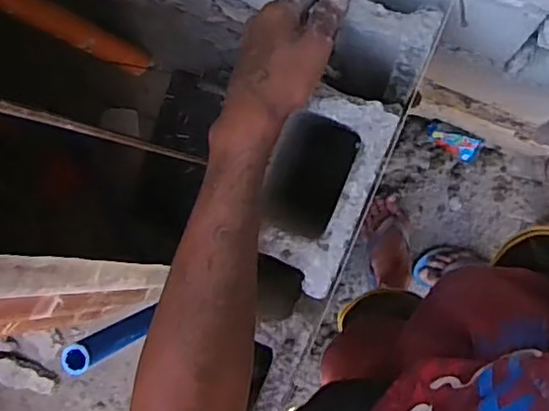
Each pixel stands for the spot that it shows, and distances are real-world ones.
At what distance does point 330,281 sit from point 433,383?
0.099 meters

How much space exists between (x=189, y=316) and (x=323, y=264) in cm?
11.9

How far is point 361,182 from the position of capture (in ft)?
1.500

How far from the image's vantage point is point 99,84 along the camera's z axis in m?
1.460

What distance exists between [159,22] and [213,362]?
1.047 meters

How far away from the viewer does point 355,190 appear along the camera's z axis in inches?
18.08

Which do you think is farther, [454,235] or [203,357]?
[454,235]

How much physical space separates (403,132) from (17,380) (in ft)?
3.446

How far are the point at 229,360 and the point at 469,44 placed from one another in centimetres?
39.3

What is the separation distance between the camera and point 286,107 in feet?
1.367

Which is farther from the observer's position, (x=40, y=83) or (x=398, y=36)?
(x=40, y=83)

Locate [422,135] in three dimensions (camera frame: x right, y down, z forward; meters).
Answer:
(0.304, -0.144, 1.282)

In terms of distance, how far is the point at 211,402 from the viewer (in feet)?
1.273

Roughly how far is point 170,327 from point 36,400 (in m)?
1.275

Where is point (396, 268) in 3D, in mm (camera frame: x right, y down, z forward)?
(243, 125, 1262)

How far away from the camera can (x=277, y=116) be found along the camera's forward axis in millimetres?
414

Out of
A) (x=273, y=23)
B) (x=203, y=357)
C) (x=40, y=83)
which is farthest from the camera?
(x=40, y=83)

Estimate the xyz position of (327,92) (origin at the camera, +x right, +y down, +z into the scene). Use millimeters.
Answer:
(39, -82, 455)

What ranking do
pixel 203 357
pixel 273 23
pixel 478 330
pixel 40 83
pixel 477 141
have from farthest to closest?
pixel 40 83
pixel 477 141
pixel 478 330
pixel 273 23
pixel 203 357

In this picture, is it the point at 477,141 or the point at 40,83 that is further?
the point at 40,83

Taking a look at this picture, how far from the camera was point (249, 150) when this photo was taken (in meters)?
0.403

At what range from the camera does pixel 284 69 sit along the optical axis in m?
0.418

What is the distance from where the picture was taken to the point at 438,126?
1.245m
